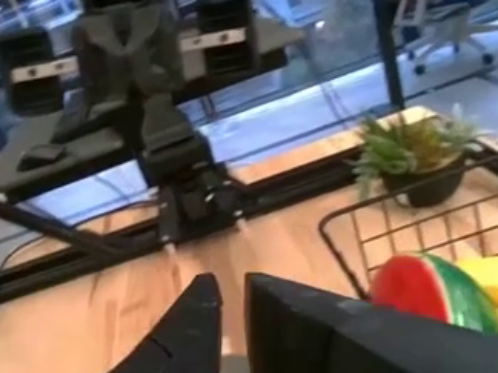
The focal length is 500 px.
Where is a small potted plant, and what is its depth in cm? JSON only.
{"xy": [412, 151], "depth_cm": 54.8}
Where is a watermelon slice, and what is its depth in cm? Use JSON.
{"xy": [423, 286], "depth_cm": 31.5}
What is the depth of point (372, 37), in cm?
347.3
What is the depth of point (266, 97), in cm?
364.7
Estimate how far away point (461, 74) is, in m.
3.072
